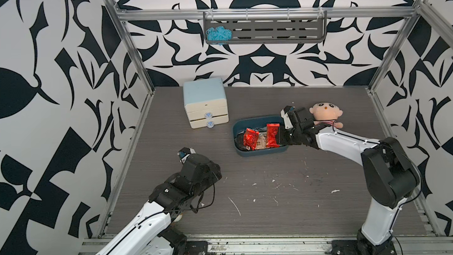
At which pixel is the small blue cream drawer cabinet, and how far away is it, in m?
(205, 102), 0.967 m
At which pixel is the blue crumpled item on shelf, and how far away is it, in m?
(220, 34), 0.920 m
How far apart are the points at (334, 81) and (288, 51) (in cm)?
32.9
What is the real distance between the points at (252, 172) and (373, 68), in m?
0.798
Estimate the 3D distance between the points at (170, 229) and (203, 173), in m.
0.212
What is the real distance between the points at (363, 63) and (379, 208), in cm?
79.5
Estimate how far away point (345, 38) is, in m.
1.053
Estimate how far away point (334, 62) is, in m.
1.136
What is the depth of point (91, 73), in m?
0.823
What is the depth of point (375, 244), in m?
0.633
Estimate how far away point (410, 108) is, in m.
0.988
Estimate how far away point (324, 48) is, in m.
1.093
